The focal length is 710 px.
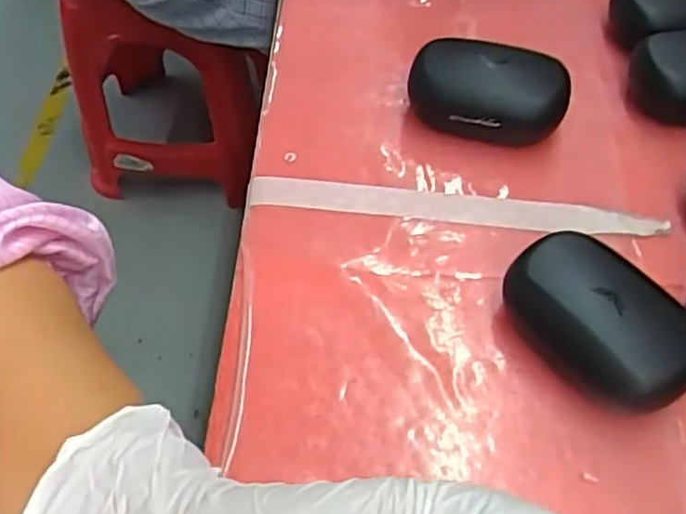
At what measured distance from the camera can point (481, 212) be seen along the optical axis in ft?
1.200

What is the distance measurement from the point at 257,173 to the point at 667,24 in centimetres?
25.1

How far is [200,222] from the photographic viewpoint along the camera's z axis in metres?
1.319

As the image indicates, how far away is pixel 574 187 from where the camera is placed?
1.265 ft

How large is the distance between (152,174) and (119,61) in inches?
11.06

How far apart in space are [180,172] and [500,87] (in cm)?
101.0

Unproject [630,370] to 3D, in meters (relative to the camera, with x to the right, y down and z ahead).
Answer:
(0.115, 0.045, 0.282)

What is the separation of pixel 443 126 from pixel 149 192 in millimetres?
1072

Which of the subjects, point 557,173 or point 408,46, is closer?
point 557,173

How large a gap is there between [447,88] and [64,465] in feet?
0.877

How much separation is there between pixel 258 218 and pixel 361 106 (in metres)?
0.100

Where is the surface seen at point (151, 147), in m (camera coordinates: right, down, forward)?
(-0.347, -0.199, 1.284)

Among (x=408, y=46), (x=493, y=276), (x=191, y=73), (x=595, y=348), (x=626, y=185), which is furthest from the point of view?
(x=191, y=73)

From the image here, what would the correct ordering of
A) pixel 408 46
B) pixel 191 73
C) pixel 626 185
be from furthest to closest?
1. pixel 191 73
2. pixel 408 46
3. pixel 626 185

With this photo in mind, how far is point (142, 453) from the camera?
7.72 inches

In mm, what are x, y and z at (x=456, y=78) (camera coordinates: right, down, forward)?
(60, -95, 376)

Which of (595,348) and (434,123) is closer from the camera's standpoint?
(595,348)

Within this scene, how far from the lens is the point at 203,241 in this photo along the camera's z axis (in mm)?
1289

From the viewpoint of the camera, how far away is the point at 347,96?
422mm

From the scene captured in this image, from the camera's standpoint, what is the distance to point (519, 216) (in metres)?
0.362

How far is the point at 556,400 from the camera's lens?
1.014 feet

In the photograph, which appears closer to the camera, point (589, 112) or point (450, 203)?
point (450, 203)

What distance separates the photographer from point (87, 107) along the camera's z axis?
1.262 meters
